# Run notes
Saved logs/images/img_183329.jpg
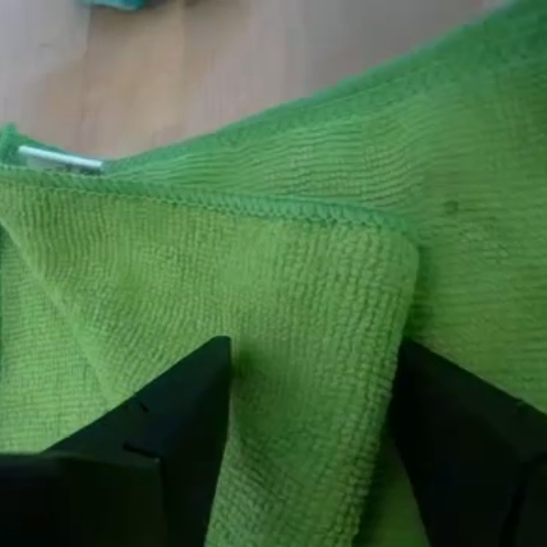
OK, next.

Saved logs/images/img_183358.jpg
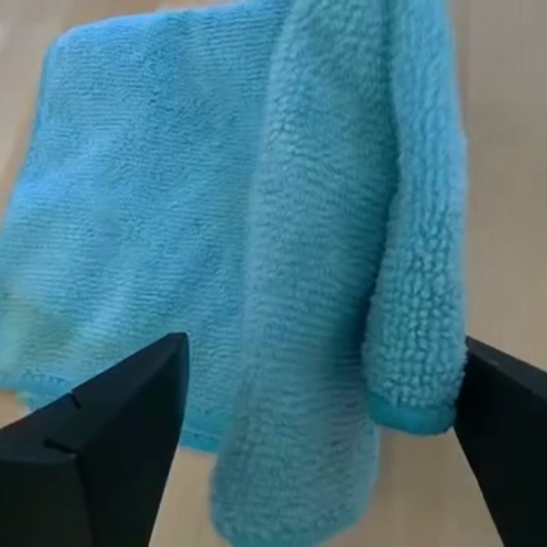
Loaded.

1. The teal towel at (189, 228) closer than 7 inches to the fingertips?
yes
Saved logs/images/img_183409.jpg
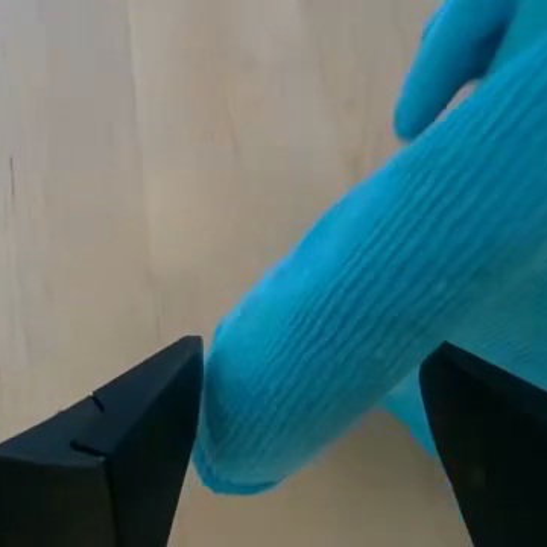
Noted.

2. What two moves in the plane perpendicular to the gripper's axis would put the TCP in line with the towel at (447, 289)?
0.7 inches to the right and 1.0 inches up, roughly.
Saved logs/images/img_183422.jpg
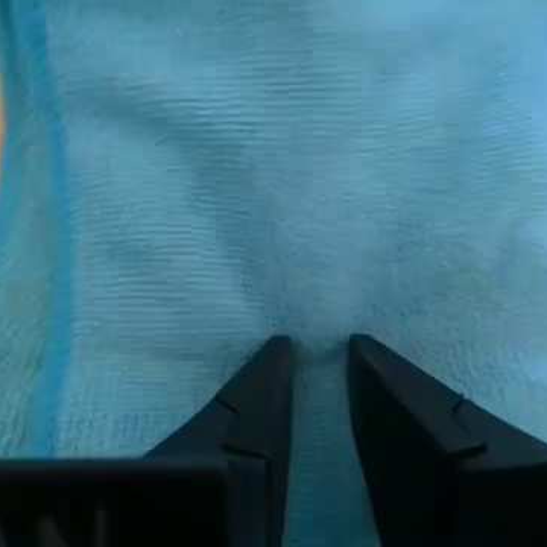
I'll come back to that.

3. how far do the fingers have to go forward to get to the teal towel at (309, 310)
Looks like 0.3 inches.
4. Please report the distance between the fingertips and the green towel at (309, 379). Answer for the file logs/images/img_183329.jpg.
Around 0.4 inches to the green towel at (309, 379).
